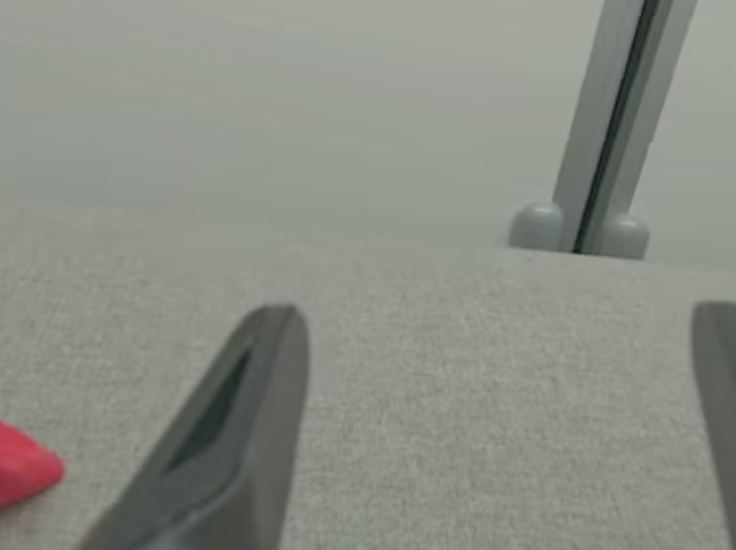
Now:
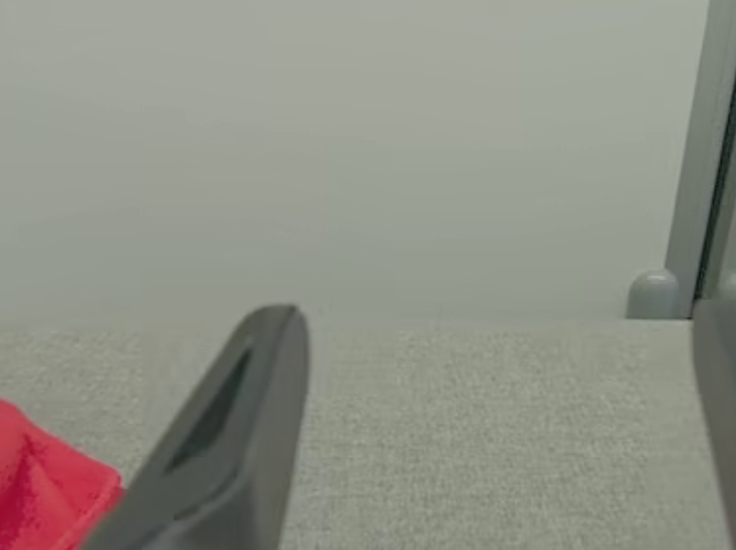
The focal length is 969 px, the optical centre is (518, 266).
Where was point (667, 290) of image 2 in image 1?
[553, 223]
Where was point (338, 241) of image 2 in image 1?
[216, 142]
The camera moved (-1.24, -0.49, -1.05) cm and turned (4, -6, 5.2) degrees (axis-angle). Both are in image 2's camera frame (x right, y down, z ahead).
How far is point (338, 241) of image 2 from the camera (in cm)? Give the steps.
Same point in image 1: (216, 142)
Lens distortion: small
Corrected for the turn = (216, 142) rotated by (-4, 6, -5.2) degrees = (319, 235)
Parallax in x = 319 - 338 = -19 px
Pixels from centre = 319 - 518 = -199 px
Depth = (focal length * move right - pixels from centre * move ahead) / parallax = (969 * (-1.24) - (-199) * (-1.05)) / (-19) = (-1201.56 - 208.95) / (-19) = -1410.51 / (-19) = 74.2 cm
